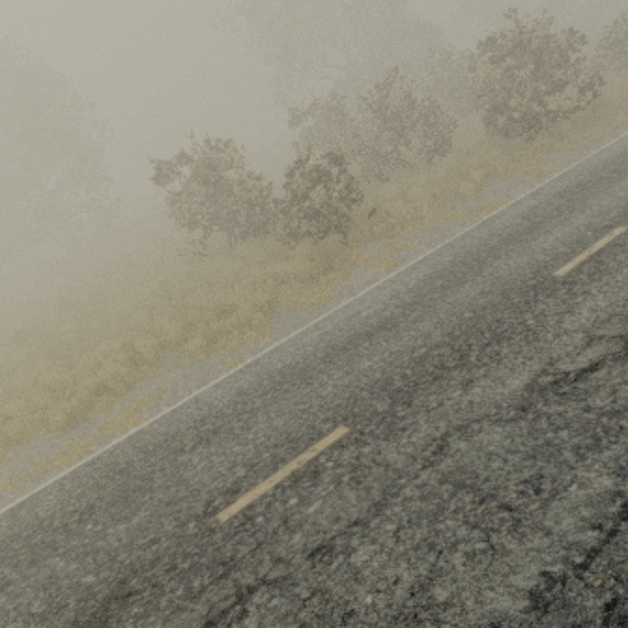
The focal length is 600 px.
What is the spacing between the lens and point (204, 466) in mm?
6958

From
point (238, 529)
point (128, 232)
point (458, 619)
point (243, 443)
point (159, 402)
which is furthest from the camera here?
point (128, 232)

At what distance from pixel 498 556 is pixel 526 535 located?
0.29 m

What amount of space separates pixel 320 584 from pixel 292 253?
11858 millimetres

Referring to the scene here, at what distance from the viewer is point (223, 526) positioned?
18.6 feet

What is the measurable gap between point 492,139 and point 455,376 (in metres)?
14.5

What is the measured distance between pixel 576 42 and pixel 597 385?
55.1 ft

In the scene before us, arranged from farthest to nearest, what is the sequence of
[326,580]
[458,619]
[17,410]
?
1. [17,410]
2. [326,580]
3. [458,619]

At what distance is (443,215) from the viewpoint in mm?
15242

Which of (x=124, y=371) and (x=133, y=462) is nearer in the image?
(x=133, y=462)

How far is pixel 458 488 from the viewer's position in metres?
5.15

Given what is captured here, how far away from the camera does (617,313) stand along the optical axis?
281 inches

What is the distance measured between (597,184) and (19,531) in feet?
38.7

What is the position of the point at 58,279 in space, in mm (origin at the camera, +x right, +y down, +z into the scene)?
(-11524, -1397, 26973)

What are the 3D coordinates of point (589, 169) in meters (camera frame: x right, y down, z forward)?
(5.97, -3.03, 13.72)

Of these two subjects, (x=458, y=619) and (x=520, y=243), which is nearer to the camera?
(x=458, y=619)

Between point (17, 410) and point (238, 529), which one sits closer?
point (238, 529)

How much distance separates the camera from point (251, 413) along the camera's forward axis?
7.90 meters

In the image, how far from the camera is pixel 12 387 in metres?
13.2

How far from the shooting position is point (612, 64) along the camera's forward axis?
26.3 m

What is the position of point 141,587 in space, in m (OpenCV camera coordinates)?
(-1.60, 2.54, 5.20)

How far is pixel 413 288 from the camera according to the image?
10.4 m
